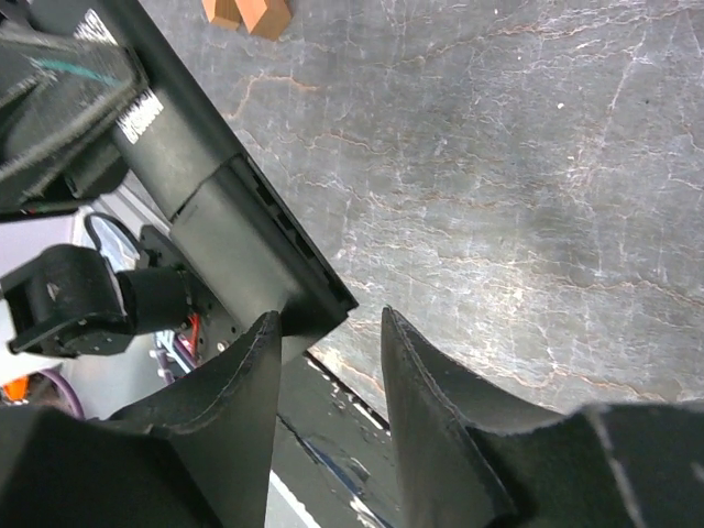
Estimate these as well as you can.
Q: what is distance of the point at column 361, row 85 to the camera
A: Its depth is about 31.2 centimetres.
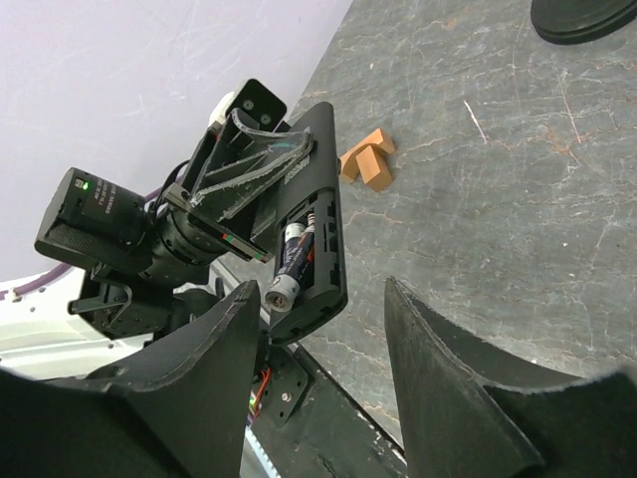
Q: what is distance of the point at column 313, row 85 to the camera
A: Its depth is about 72.5 centimetres.
